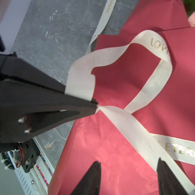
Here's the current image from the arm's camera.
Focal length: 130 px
<question>Is the surface at column 97, row 178 further away from the camera than the surface at column 41, row 117?</question>
<answer>no</answer>
<question>Depth of the surface at column 173, row 150 from the viewer (inches)? Answer in a sentence.</question>
<answer>That's 5.9 inches.</answer>
<question>Tell me how far into the scene the ribbon located at column 153, row 79 sits, measured from the camera. In inches, please. Tell me briefly.</question>
<answer>6.7 inches or so.</answer>
<question>closer to camera: the surface at column 98, row 168 or the surface at column 39, row 156? Tell me briefly.</question>
<answer>Going with the surface at column 98, row 168.</answer>
<question>I want to know how far the surface at column 170, row 112 is from the camera. In inches, please. Tell me briefly.</question>
<answer>6.0 inches, roughly.</answer>
<question>I want to know how far the surface at column 26, row 73 is from the camera. In inches, please. Tell me briefly.</question>
<answer>Approximately 4.8 inches.</answer>
